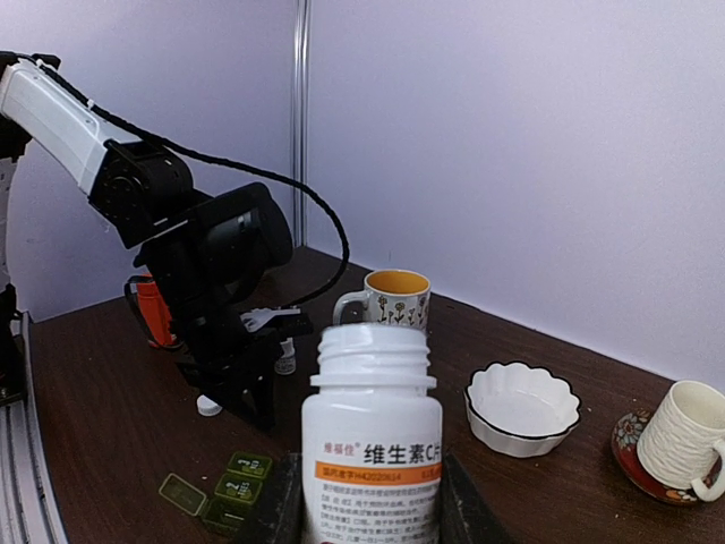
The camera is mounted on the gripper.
(1) Of the white scalloped bowl at (522, 408) and the white bottle at (374, 422), which is closer to the fingertips on the gripper?
Solution: the white bottle
(2) If the white bottle at (374, 422) stays put, does the cream flower-patterned mug at (393, 297) need a nudge closer to the camera or farther from the camera to meet it?
Solution: closer
(3) Hey, in this wrist-cam shot, is the white scalloped bowl at (522, 408) down or up from the cream flower-patterned mug at (393, 297)?
Solution: down
(4) In terms of the image's left and right, which way does the white scalloped bowl at (522, 408) go to reach the cream flower-patterned mug at (393, 297)?
Solution: left
